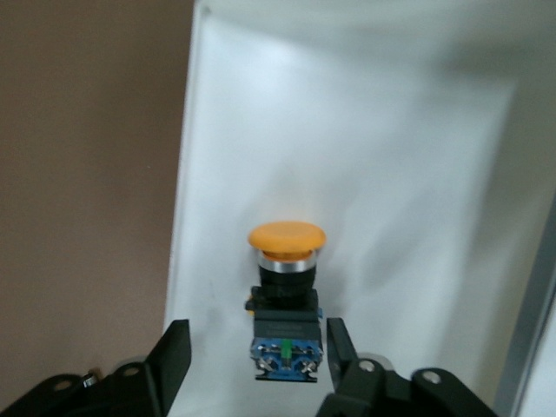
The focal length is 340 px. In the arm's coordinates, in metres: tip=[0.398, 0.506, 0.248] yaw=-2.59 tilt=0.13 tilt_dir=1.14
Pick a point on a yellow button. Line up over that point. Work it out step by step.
Yellow button: pixel (284, 243)
Spot straight below the gripper: (277, 265)
Error right in the picture ≈ 0.004 m
Error up in the picture ≈ 0.015 m
Picture right, in the arm's axes = (cos(yaw), sin(yaw)) = (cos(-2.59), sin(-2.59)) = (-0.852, -0.524)
Picture up, in the arm's axes = (-sin(yaw), cos(yaw)) = (0.524, -0.852)
Move = error right × picture right + error up × picture up = 0.004 × (-0.852, -0.524) + 0.015 × (0.524, -0.852) = (0.004, -0.015) m
Target = tip + move = (0.398, 0.506) + (0.004, -0.015) = (0.402, 0.491) m
Length of the move = √(0.004² + (-0.015)²) = 0.016 m
Lined up already (within 0.02 m)? 0.016 < 0.02, so yes
